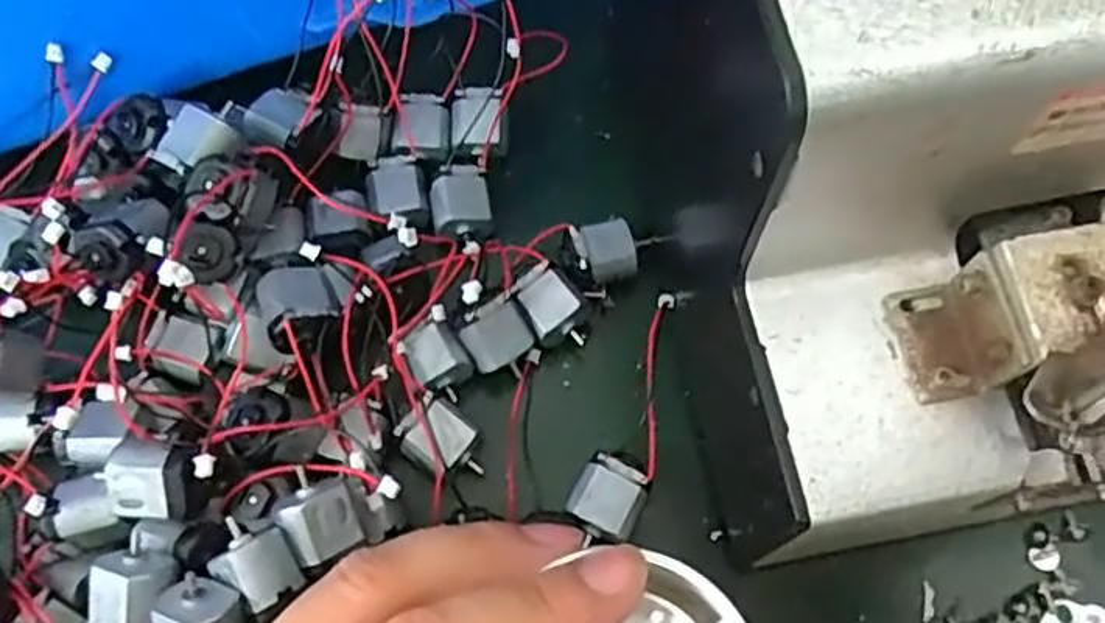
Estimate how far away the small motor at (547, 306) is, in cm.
27.6
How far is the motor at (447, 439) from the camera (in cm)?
26.0
